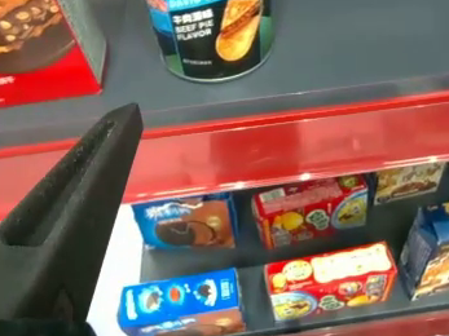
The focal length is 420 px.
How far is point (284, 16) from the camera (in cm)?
26.0
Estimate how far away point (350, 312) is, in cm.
53.6
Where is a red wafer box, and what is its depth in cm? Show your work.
Position in the image: (329, 282)
Opposite edges: (269, 293), (395, 269)
Span in pixels = √((395 - 269)² + (293 - 269)²) = 128 px
Actual span ≈ 15.0 cm
Depth = focal length × actual span / span in pixels = 420 × 15.0 / 128 = 49.2 cm
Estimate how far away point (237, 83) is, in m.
0.218
